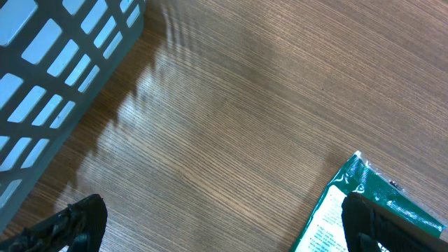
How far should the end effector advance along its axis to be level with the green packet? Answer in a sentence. The approach depth from the fingertips to the green packet is about 0.128m.
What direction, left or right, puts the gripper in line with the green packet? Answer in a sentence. Aligning the TCP with the green packet requires a shift to the right.
